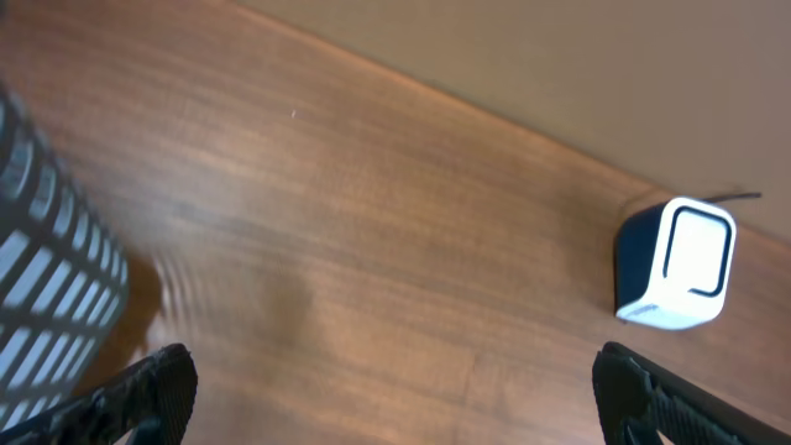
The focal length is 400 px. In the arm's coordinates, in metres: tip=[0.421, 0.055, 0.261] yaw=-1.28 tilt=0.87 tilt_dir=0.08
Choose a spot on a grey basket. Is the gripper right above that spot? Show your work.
Grey basket: at (64, 289)
Spot straight below the gripper: (319, 381)
Gap right in the picture ≈ -0.146 m
Gap up in the picture ≈ 0.043 m
Picture right, in the arm's axes = (cos(yaw), sin(yaw)) = (cos(-1.28), sin(-1.28)) = (0.287, -0.958)
Picture up, in the arm's axes = (-sin(yaw), cos(yaw)) = (0.958, 0.287)
Move = gap right × picture right + gap up × picture up = -0.146 × (0.287, -0.958) + 0.043 × (0.958, 0.287) = (-0.001, 0.152) m
New position = tip + move = (0.421, 0.055) + (-0.001, 0.152) = (0.420, 0.207) m
Length of the move = √((-0.001)² + 0.152²) = 0.152 m
Lined up (within 0.02 m)? 0.152 ≥ 0.02, so no
